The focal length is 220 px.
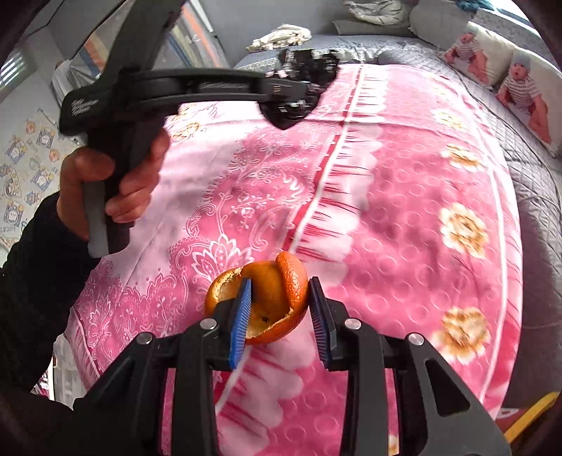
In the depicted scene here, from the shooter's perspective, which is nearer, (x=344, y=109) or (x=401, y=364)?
(x=401, y=364)

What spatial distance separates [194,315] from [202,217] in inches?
4.24

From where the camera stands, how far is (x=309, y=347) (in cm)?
12.7

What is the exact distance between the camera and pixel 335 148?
22.2 cm

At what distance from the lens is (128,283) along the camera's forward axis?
20.8 cm

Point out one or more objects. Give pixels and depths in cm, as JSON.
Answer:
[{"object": "orange peel", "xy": [270, 298], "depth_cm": 11.5}, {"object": "pink cloth", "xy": [404, 210], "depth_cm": 15.5}, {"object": "black bag", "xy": [309, 67], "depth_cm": 15.9}]

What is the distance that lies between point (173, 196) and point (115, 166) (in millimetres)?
165

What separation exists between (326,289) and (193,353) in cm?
10.7

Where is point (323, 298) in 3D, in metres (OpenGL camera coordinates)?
(0.020, -0.034, -0.099)

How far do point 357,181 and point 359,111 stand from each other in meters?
0.127

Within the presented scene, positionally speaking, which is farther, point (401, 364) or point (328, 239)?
point (328, 239)

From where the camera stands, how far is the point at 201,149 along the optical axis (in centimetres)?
31.1

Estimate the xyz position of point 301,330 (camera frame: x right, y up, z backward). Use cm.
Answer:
(1.4, -7.0, -13.6)

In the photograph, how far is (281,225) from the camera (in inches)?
7.52

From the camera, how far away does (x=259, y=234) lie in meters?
0.192

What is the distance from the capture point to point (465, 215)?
0.130 meters

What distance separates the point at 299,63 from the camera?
161mm

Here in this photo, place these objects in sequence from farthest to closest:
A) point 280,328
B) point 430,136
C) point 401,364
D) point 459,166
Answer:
point 430,136, point 459,166, point 280,328, point 401,364
